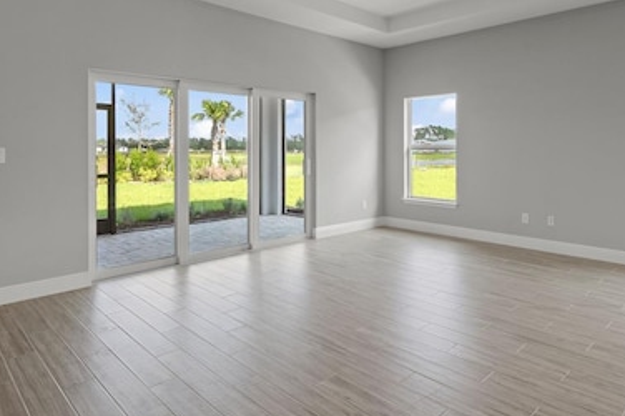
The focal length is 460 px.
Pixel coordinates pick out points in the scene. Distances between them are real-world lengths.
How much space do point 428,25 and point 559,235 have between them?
3.08 m

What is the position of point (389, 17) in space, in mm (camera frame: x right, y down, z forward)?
(1081, -2649, 6041)

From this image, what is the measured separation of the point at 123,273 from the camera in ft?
16.0

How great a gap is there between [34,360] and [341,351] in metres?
1.84

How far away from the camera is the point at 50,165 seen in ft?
13.9

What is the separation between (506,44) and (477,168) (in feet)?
5.52

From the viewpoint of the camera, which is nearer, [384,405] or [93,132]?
[384,405]

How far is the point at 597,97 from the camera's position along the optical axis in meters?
4.79

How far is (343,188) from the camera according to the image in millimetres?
6765

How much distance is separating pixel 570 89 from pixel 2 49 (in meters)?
5.66

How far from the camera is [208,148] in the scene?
536cm

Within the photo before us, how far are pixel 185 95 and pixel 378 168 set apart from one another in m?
3.33

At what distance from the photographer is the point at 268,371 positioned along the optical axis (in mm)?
2779

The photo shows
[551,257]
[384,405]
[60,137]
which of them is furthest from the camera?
[551,257]

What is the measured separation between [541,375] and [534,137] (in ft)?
12.1

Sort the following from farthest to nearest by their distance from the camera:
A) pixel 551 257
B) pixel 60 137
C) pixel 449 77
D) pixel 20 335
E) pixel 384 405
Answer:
1. pixel 449 77
2. pixel 551 257
3. pixel 60 137
4. pixel 20 335
5. pixel 384 405

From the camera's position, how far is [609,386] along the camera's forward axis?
95.5 inches

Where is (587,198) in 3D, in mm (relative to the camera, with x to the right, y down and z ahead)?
(3167, -112, 5024)

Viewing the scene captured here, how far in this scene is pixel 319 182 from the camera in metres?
6.43

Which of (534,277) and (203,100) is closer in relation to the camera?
(534,277)

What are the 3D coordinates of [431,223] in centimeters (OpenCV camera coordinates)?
(178, 21, 675)

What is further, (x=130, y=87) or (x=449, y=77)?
(x=449, y=77)

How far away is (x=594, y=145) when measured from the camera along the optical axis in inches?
193
